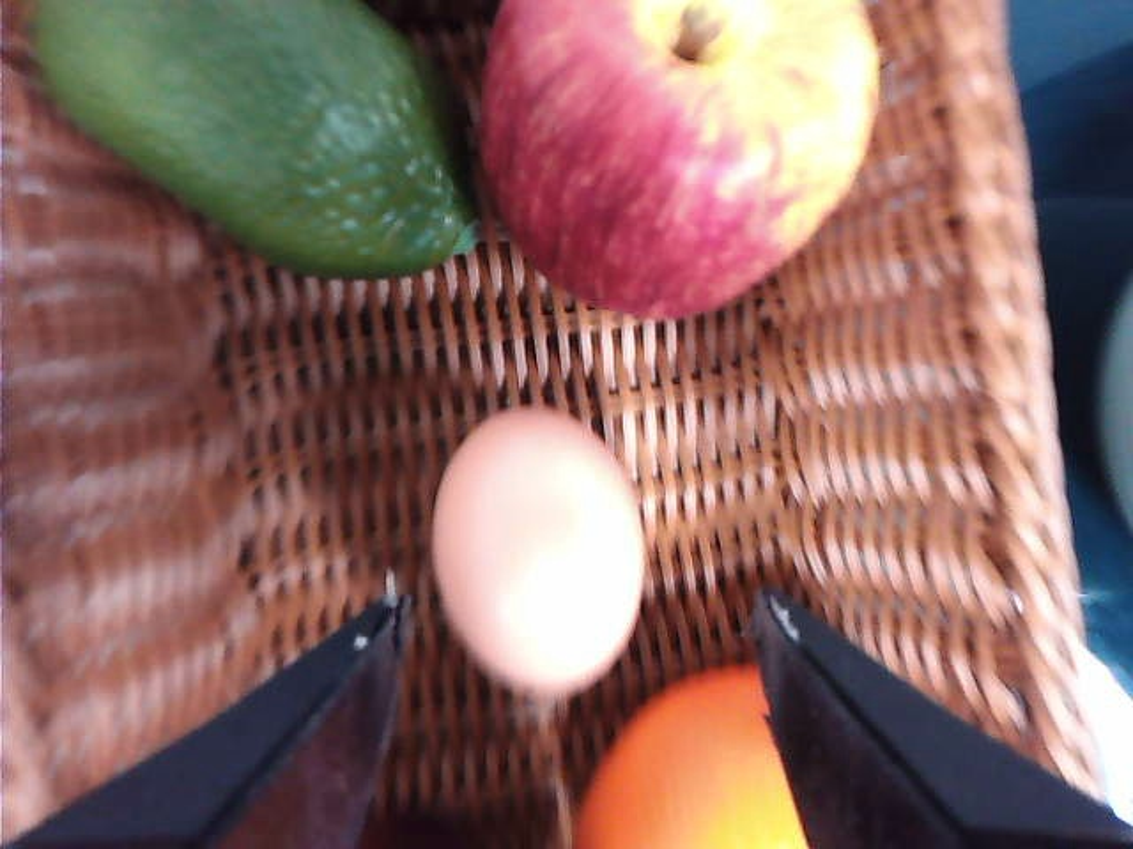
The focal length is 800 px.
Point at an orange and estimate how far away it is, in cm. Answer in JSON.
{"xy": [691, 779], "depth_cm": 15.0}
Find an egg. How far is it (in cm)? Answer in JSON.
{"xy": [537, 520], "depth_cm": 15.5}
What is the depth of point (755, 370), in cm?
20.1
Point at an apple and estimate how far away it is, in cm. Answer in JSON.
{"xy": [670, 142], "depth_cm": 12.4}
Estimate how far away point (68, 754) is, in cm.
13.5
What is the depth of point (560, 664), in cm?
16.0
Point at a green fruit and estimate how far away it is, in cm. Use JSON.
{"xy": [292, 119], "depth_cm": 13.4}
